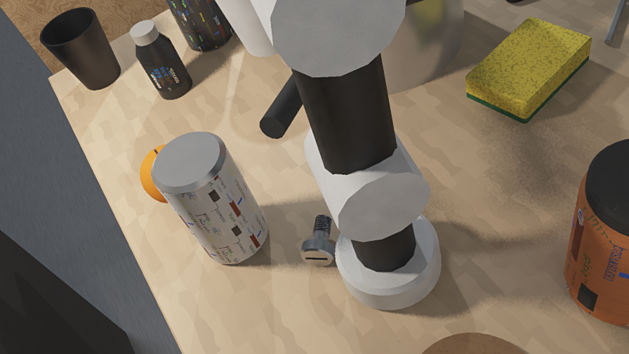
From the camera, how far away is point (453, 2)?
590 mm

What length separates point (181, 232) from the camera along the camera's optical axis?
0.58 metres

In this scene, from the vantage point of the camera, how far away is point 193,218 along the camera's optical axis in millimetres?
483

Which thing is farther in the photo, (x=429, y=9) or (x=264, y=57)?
(x=264, y=57)

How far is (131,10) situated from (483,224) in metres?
0.78

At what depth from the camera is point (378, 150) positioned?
353 mm

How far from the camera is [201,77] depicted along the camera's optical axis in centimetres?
73.3

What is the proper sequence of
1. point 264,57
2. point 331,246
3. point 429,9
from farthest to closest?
1. point 264,57
2. point 429,9
3. point 331,246

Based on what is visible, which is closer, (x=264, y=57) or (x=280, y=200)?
(x=280, y=200)

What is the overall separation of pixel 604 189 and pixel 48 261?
4.560 feet

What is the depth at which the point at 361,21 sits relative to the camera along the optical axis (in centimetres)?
26.7

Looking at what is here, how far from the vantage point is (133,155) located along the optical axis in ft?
2.21

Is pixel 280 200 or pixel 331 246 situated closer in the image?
pixel 331 246

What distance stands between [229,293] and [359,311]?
0.401ft

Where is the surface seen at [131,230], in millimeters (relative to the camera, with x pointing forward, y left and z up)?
(603, 192, -56)

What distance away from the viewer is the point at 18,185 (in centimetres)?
164.6

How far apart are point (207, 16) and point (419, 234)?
413mm

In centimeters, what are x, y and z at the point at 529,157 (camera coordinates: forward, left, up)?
(53.8, -20.1, 1.8)

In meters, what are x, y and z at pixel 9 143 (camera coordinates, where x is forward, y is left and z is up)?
(1.776, 0.941, 0.103)

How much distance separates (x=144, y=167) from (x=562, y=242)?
0.40m

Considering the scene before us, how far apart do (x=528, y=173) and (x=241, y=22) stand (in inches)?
14.42

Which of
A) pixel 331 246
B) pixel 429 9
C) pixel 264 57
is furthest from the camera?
pixel 264 57

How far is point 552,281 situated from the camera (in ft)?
1.51
